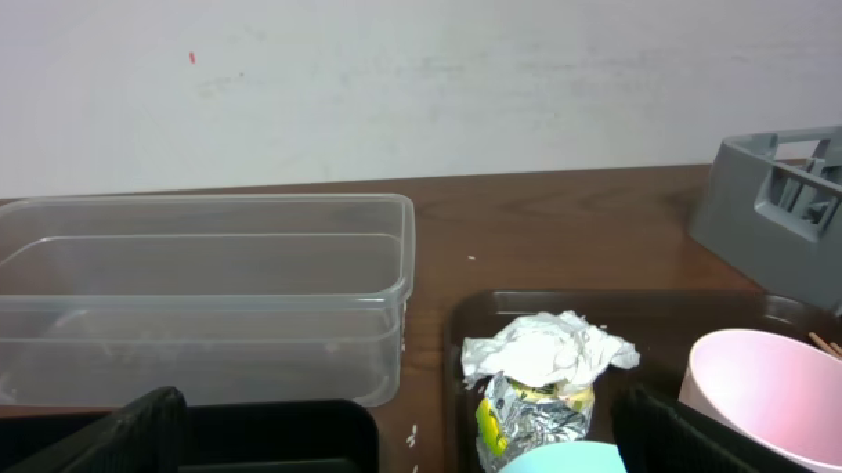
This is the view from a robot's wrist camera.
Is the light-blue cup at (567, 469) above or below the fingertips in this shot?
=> Below.
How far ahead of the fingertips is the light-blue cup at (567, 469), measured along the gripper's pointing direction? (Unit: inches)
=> Roughly 2.8 inches.
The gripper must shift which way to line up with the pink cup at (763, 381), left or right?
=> Right.
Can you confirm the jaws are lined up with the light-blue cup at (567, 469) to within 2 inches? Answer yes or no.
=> No.
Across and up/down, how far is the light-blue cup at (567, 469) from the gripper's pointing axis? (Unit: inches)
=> 3.0 inches right, 4.3 inches down.
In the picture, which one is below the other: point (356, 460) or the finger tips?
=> Point (356, 460).
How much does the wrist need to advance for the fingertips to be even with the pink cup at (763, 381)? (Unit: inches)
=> Roughly 4.0 inches.
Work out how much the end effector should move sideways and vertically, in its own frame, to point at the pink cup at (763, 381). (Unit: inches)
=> 7.2 inches right, 3.4 inches down.
